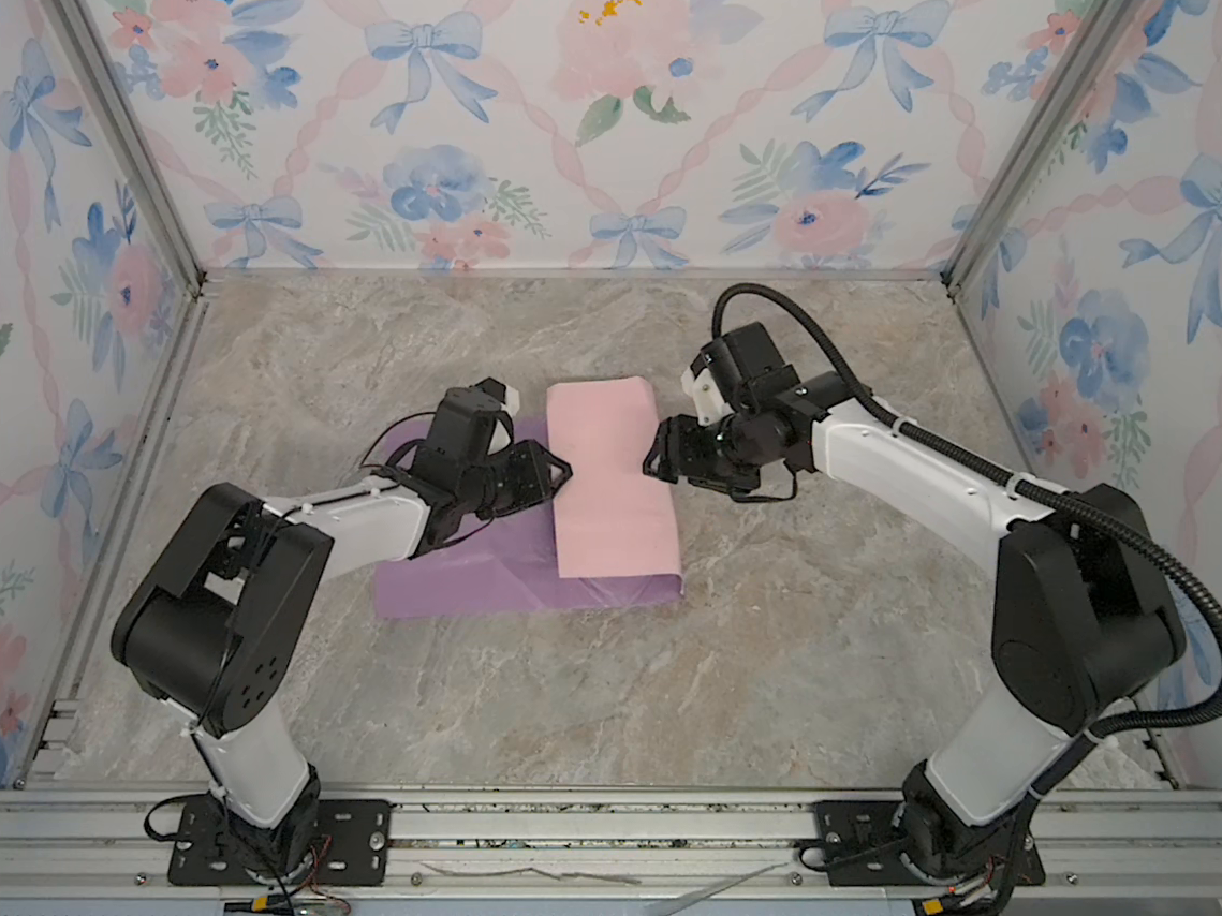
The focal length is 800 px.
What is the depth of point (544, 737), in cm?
82.2
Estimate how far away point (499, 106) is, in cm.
106.7
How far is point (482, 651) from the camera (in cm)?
87.6
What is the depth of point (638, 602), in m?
0.914
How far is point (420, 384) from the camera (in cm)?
111.5
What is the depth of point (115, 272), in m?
1.077
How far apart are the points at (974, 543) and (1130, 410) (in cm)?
56.6
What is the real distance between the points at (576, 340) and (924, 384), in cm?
49.2
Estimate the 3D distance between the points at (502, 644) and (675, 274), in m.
0.655
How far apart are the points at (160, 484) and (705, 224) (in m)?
0.849
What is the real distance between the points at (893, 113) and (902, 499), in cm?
68.5
